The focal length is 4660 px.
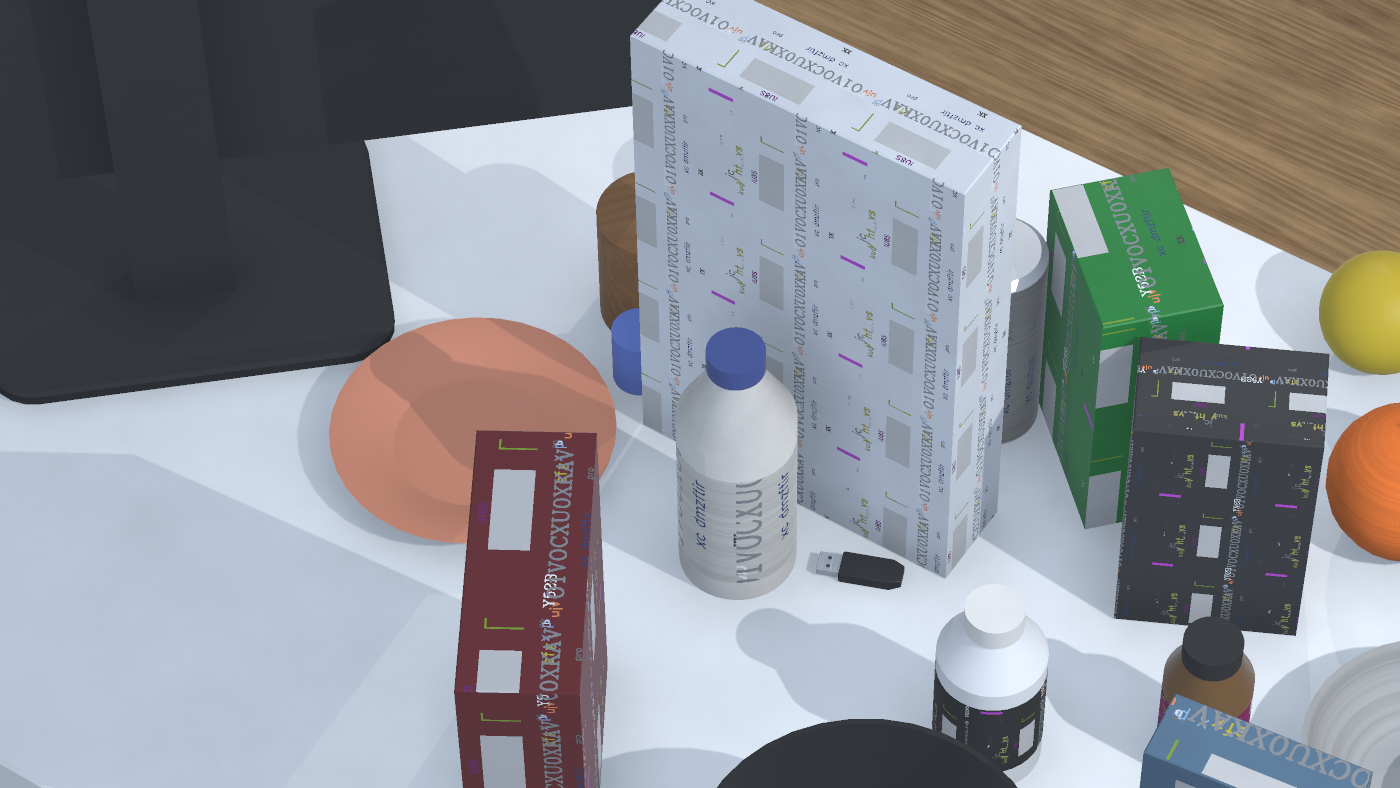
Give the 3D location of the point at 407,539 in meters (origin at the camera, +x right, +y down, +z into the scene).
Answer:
(-0.153, 0.076, 2.444)

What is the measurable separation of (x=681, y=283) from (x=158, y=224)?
303 millimetres

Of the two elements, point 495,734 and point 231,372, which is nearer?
point 495,734

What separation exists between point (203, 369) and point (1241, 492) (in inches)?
22.55

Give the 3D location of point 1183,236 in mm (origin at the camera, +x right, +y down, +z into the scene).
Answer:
(244, -79, 2348)

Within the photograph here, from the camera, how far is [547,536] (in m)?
2.201

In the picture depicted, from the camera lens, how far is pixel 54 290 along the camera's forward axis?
2.540 meters

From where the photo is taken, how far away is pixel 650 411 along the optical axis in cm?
247.5

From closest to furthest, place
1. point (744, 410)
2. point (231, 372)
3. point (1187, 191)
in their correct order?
1. point (744, 410)
2. point (231, 372)
3. point (1187, 191)

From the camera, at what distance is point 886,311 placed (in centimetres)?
228.7

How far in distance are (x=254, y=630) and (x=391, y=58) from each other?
0.310 m

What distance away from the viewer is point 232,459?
2.478 m

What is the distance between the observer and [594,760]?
2285 millimetres

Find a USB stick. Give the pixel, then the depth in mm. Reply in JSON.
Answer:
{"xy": [861, 569], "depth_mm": 2419}

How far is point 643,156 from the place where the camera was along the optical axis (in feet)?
7.596

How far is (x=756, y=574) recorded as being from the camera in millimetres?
2402

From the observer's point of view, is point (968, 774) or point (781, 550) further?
point (781, 550)

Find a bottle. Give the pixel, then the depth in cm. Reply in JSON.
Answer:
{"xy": [993, 679], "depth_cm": 227.6}

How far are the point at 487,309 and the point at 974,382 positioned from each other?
337 mm
